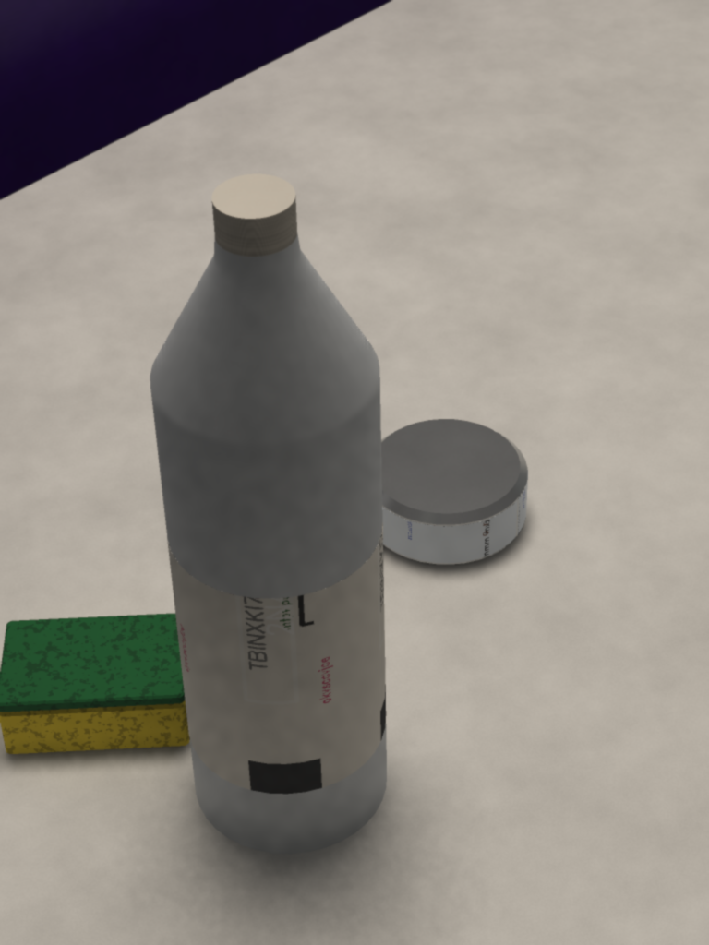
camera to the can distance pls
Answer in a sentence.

The distance between the lens and the can is 39.3 inches.

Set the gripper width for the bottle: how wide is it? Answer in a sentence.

The true width of the bottle is 3.4 inches.

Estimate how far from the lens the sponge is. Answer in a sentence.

The range from the camera to the sponge is 35.4 inches.

